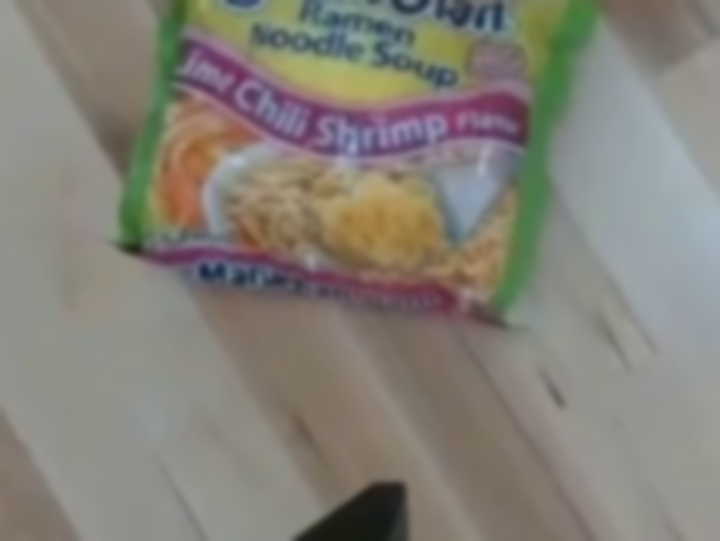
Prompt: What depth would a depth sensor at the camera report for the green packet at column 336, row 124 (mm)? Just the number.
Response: 309

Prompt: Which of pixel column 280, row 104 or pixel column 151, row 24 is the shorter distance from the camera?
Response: pixel column 280, row 104

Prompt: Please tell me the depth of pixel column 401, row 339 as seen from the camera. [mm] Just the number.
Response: 340

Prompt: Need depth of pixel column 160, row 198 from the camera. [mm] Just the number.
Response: 327

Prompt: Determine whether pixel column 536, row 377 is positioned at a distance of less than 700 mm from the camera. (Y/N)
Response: Y.

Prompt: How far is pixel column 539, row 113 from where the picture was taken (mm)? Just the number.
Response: 317

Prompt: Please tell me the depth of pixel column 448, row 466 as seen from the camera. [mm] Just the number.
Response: 333

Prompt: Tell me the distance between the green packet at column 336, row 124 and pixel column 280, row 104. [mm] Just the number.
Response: 20

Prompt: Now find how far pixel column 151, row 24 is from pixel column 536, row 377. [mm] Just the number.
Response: 190

